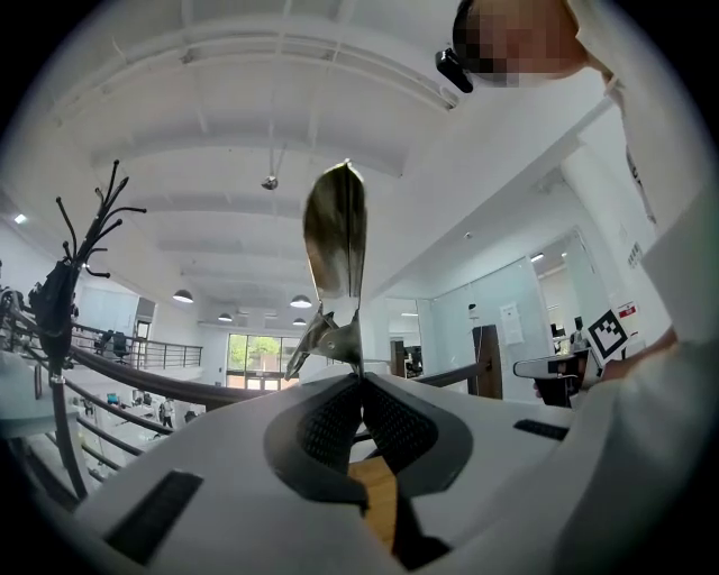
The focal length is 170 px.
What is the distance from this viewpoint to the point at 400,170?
228.8cm

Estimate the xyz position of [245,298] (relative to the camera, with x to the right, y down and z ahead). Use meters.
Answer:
(-4.404, 0.276, 5.736)

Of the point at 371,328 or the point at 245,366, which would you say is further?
the point at 245,366

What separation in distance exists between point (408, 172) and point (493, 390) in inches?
107.05

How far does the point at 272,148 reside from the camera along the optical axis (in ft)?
5.698

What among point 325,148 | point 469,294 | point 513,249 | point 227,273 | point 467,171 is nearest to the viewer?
point 467,171

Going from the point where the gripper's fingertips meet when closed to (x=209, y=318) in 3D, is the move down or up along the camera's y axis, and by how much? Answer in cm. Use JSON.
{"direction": "down", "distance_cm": 107.3}

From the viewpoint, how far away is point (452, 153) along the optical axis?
133.4cm

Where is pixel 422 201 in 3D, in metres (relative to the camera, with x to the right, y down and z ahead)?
(0.740, -1.069, 1.815)

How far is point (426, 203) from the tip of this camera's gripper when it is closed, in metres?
2.103

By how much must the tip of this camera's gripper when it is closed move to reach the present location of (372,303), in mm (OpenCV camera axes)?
(249, 234, 3635)

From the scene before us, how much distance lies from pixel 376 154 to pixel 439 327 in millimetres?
3863

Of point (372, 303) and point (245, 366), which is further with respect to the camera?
point (245, 366)

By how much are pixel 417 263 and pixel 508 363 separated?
8.286 feet

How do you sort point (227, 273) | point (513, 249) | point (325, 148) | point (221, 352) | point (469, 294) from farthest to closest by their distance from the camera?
1. point (221, 352)
2. point (227, 273)
3. point (469, 294)
4. point (513, 249)
5. point (325, 148)

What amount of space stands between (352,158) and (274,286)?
4728 mm

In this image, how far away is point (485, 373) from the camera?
1048 mm

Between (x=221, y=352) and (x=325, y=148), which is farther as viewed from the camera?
(x=221, y=352)

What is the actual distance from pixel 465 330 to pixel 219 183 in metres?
5.643

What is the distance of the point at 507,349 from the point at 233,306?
29.022ft

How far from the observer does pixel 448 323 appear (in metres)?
3.711

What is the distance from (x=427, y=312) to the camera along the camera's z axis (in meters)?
4.213

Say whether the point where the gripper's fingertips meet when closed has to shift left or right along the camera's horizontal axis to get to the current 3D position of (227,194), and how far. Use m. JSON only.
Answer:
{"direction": "left", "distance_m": 2.540}

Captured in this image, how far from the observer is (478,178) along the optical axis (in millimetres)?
1106

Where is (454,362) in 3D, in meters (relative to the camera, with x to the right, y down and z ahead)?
(2.137, 1.633, 3.419)

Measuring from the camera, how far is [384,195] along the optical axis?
2.739 m

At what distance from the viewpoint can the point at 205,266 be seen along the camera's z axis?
162.12 inches
